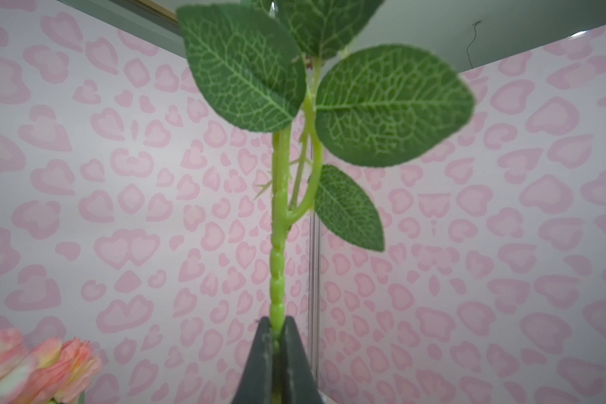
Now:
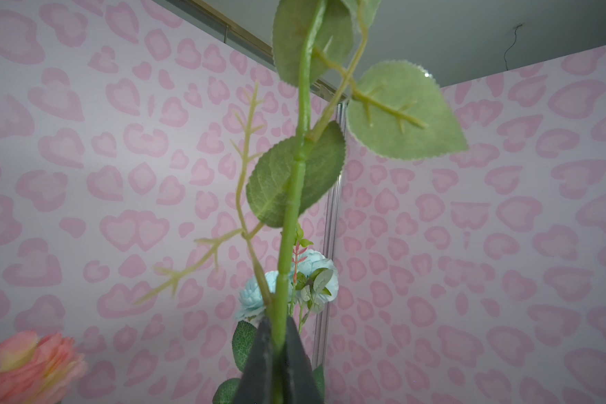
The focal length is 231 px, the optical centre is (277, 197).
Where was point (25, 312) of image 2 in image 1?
[29, 335]
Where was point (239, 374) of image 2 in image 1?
[238, 373]
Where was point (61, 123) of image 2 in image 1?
[50, 155]
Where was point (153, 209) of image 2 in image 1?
[143, 226]
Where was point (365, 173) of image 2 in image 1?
hidden
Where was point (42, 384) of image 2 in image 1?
[66, 379]
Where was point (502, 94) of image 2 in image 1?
hidden
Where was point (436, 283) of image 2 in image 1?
[411, 269]
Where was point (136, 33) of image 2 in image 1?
[115, 65]
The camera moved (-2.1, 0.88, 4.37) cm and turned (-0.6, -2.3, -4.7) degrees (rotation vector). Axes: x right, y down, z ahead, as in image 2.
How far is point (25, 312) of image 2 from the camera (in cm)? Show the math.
Match in image 1: (29, 335)
Lens distortion: small, but non-square pixels can throw off triangulation
Depth ≈ 36.6 cm
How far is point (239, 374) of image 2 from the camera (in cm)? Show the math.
Match in image 1: (238, 373)
Lens distortion: small, but non-square pixels can throw off triangulation
Depth ≈ 62.7 cm
